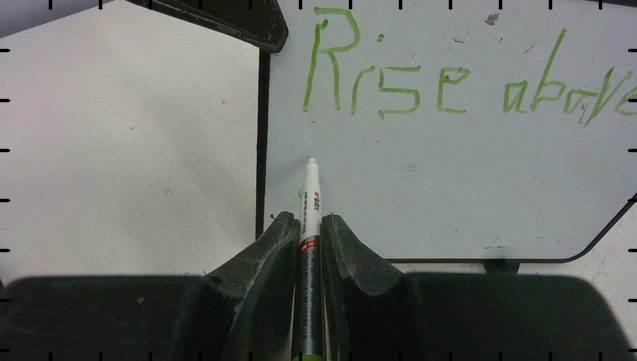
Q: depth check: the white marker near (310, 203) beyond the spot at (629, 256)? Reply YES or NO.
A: NO
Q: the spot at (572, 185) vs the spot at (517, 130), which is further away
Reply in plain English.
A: The more distant is the spot at (572, 185).
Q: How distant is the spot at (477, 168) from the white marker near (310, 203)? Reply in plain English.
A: It comes to 13.4 cm.
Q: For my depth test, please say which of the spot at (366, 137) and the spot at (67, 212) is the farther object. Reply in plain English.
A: the spot at (67, 212)
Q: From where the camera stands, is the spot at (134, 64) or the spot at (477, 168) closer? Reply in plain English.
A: The spot at (477, 168), I think.
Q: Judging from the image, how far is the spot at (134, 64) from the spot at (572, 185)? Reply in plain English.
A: The distance is about 43.5 cm.
